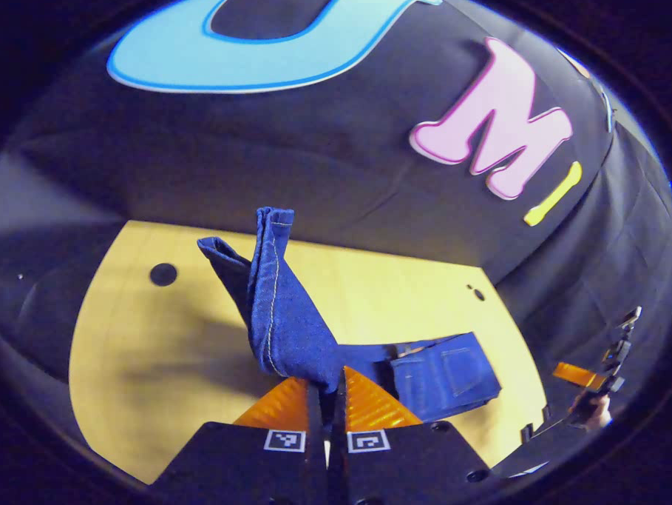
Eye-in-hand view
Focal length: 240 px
Q1. Is the spot at <414, 317> more distant from the camera than 11 in? Return a boolean.
A1. True

Q2. Between the spot at <519, 221> and the spot at <416, 184>, how far is it, in inches? Roughly is fine.
A2. 14 in

Q3. Estimate depth: the spot at <477, 328>. Report lengths in inches. Roughly is fine.
A3. 20 in

Q4. please estimate depth for the spot at <519, 221>
Report lengths in inches. Roughly is fine.
A4. 18 in

Q5. From the camera, how far is the spot at <261, 174>, in inches? Roughly is fine.
A5. 12 in

